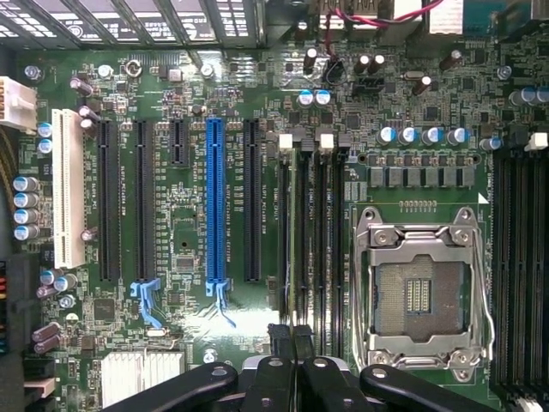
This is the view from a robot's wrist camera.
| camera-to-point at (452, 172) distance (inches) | 7 |
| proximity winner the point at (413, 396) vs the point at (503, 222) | point at (413, 396) |
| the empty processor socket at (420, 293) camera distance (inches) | 8 |
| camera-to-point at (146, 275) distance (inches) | 8 |
